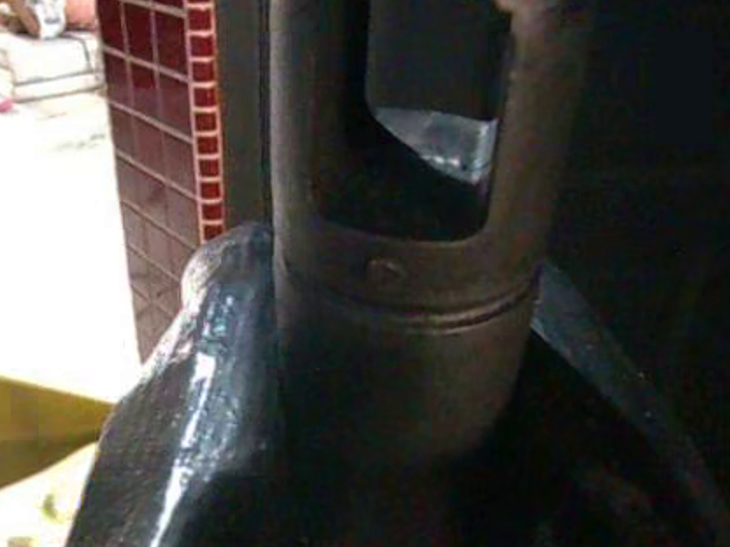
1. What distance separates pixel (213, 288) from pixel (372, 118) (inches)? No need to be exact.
Approximately 1in.
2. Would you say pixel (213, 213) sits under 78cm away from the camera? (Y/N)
Y.
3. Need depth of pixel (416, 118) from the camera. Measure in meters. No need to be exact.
Approximately 0.07m.
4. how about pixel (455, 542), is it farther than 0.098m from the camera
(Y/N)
N.
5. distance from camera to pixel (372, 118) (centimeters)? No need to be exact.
Approximately 6cm.
